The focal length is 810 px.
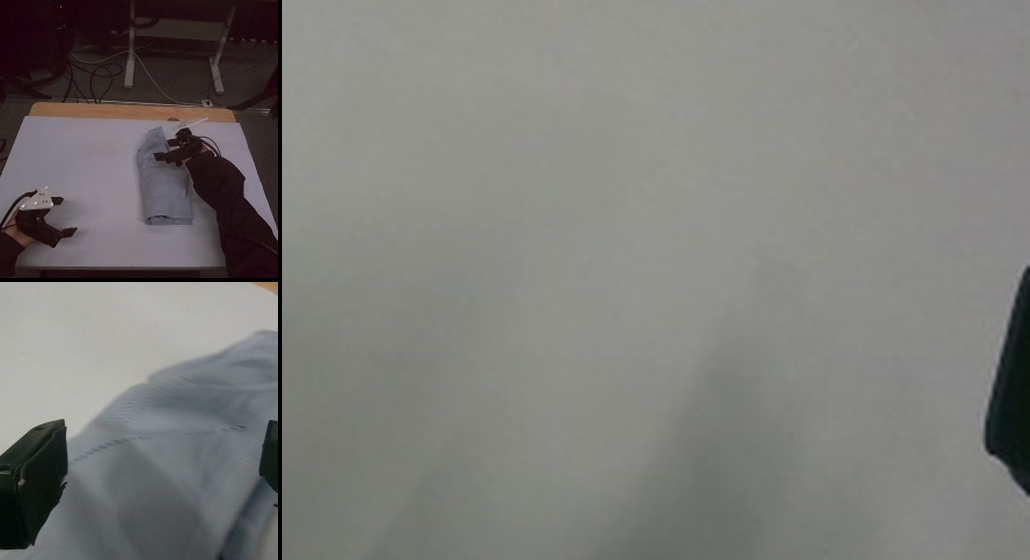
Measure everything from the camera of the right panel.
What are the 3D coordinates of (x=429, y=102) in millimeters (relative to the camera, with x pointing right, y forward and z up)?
(-51, 178, 40)

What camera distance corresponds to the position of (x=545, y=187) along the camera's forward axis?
0.173m

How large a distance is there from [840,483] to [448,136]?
106 millimetres

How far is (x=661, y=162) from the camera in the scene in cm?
18.5

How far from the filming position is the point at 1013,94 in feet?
0.734

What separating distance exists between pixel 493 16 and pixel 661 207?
0.067 m

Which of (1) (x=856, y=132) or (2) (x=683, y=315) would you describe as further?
(1) (x=856, y=132)

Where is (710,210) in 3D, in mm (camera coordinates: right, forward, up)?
(11, 181, 15)

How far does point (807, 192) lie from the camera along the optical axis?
0.190 metres

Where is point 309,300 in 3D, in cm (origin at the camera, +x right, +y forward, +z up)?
(-6.6, 14.6, -0.4)

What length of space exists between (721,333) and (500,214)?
51mm

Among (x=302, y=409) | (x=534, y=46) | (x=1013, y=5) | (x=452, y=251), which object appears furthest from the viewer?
(x=1013, y=5)

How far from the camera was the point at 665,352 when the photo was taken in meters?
0.160

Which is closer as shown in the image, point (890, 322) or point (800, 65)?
point (890, 322)

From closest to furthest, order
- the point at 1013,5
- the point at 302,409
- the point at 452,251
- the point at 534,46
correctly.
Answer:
the point at 302,409
the point at 452,251
the point at 534,46
the point at 1013,5

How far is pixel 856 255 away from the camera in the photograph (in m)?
0.184

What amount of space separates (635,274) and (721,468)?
0.042m

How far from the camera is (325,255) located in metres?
0.152

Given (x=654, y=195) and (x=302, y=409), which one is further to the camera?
(x=654, y=195)

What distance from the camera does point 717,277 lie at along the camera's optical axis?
172mm

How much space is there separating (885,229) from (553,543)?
102 millimetres

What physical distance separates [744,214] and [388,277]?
7.8 centimetres

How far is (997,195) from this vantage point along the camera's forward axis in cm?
20.3
